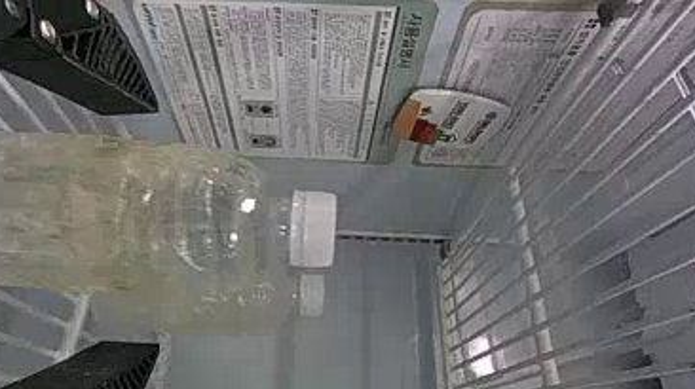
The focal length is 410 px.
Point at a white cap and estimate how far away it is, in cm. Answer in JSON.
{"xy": [312, 234], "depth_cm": 15.7}
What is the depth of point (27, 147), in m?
0.153
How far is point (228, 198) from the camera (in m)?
0.147
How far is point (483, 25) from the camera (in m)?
0.214
